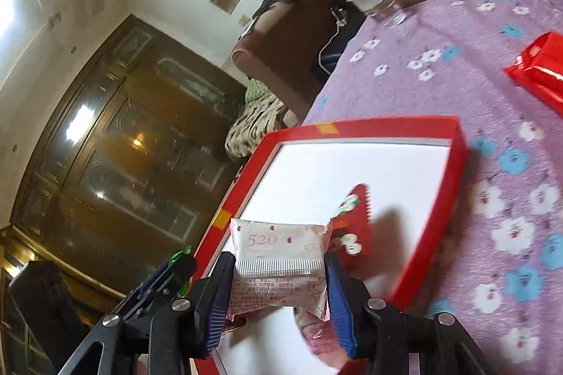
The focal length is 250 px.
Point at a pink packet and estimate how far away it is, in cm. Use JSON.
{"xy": [280, 268], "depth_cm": 10.7}
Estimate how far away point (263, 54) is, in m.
1.109
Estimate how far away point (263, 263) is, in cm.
10.9
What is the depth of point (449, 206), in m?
0.115
